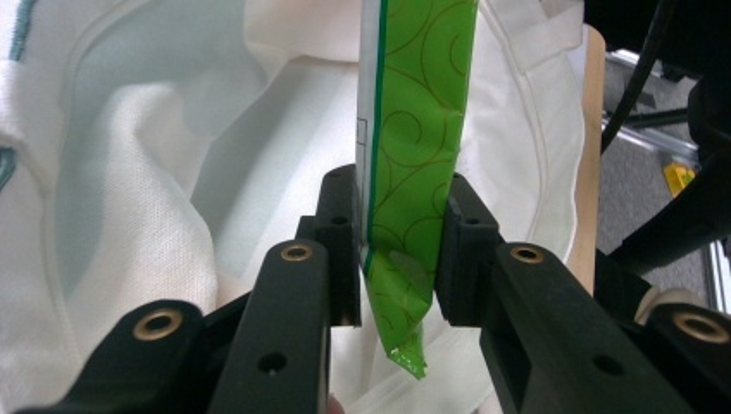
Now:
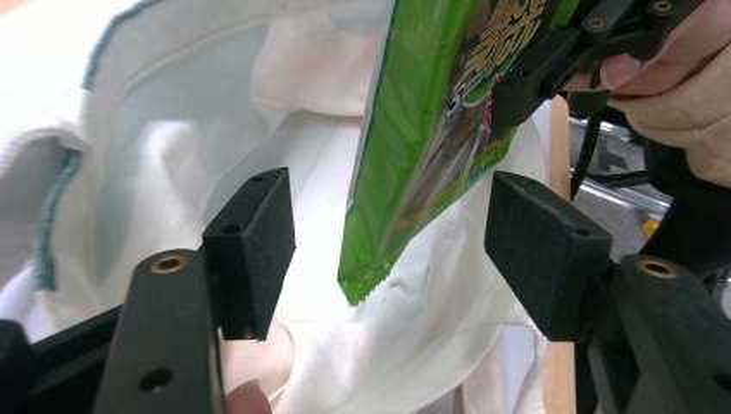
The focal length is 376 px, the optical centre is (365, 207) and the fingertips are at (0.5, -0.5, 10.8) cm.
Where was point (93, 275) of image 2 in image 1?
[58, 285]
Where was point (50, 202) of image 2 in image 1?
out of view
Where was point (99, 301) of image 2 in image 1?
[68, 317]
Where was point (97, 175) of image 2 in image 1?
[46, 169]
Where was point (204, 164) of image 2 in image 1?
[193, 127]
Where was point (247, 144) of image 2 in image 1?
[243, 97]
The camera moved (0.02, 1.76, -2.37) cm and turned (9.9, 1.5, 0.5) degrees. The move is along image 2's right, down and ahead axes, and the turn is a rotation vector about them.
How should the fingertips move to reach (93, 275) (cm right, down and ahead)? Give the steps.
In image 1: (58, 285)
Lens distortion: small
Without the rotation = (58, 285) rotated by (-9.9, -1.5, -0.5) degrees = (25, 362)
Shift in y = 362 - 275 = 87 px
Pixels from centre = 362 - 207 = 155 px
Depth = (focal length * move down - pixels from centre * move ahead) / shift = (376 * 1.76 - 155 * (-2.37)) / 87 = (661.76 - (-367.35)) / 87 = 1029.11 / 87 = 11.8 cm
Right of the camera = (x - centre x) * depth / focal length = (93 - 365) * 11.8 / 376 = -8.5 cm
Down from the camera = (y - centre y) * depth / focal length = (275 - 207) * 11.8 / 376 = 2.1 cm
From the fingertips = (right, down, depth) - fingertips = (-8.5, 2.1, 11.8) - (0.5, -0.5, 10.8) = (-9.0, 2.6, 1.0) cm
Between the fingers? no
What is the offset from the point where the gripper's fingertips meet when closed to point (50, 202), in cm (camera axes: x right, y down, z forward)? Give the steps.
In image 1: out of view, so can't triangulate
Estimated depth ≈ 9.8 cm
Right of the camera = (x - centre x) * depth / focal length = (50 - 365) * 9.8 / 376 = -8.2 cm
Down from the camera = (y - centre y) * depth / focal length = (202 - 207) * 9.8 / 376 = -0.1 cm
From the fingertips = (right, down, depth) - fingertips = (-8.2, -0.1, 9.8) - (0.5, -0.5, 10.8) = (-8.7, 0.4, -1.0) cm
Between the fingers? no
